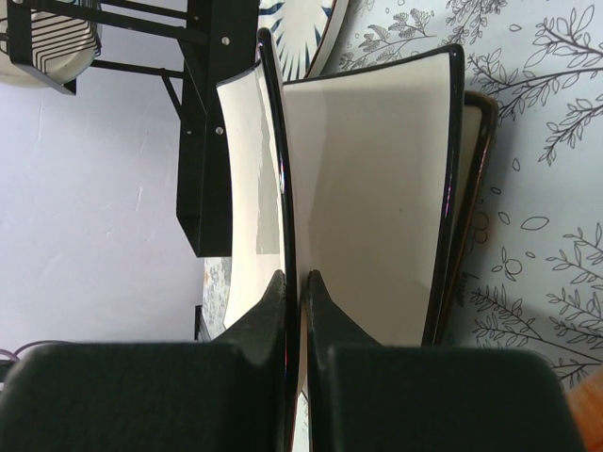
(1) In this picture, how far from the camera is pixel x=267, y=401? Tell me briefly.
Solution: About 5.2 centimetres.
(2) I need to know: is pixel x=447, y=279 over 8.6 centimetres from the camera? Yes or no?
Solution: Yes.
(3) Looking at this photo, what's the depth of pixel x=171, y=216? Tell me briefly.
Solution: Around 85.2 centimetres.
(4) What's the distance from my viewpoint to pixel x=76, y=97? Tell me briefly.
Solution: 73.1 centimetres.
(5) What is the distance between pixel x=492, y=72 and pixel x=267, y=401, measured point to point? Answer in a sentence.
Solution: It's about 16.0 centimetres.
